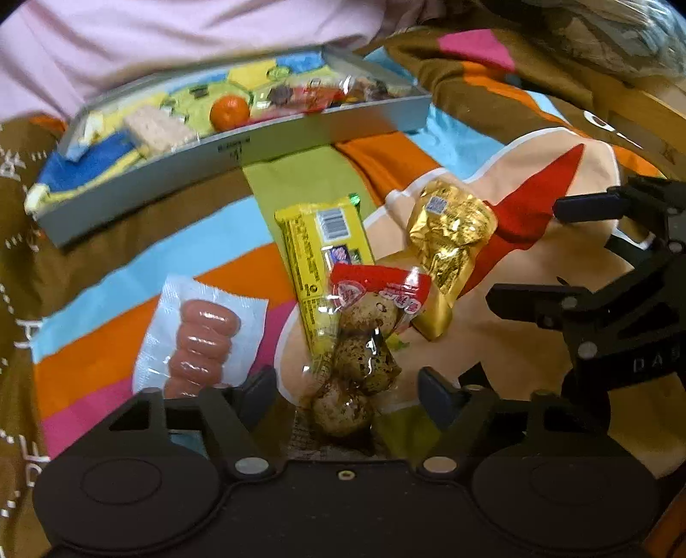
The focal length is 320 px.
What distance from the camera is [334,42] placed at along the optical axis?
1.175 feet

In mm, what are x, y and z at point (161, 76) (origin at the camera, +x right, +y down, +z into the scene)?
(-241, -285, 291)

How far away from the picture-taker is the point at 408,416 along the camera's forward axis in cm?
15.5

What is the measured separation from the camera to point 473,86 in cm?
27.5

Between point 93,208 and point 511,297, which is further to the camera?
point 93,208

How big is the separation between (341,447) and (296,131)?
213 mm

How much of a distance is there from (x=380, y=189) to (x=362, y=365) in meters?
0.137

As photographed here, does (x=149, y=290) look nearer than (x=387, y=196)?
Yes

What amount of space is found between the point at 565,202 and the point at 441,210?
0.092m

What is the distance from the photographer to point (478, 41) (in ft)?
0.906

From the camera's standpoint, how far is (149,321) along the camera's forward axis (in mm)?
163

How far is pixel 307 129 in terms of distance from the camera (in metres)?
0.219

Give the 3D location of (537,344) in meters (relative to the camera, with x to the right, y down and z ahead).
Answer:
(0.115, 0.029, 0.167)

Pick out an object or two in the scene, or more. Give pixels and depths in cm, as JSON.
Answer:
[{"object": "grey tray", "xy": [240, 159], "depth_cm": 21.4}, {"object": "yellow wrapped bar", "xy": [324, 253], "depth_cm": 19.6}, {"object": "gold foil pouch", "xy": [450, 241], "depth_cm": 20.5}, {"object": "sausage pack", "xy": [202, 339], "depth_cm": 16.2}, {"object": "soft printed quilt", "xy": [107, 279], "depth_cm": 18.1}, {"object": "orange fruit", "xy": [230, 112], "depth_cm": 22.5}]

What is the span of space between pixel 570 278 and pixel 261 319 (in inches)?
7.95

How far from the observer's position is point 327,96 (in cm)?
24.5

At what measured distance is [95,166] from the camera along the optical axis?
22.4cm

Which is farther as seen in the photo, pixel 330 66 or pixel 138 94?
pixel 330 66
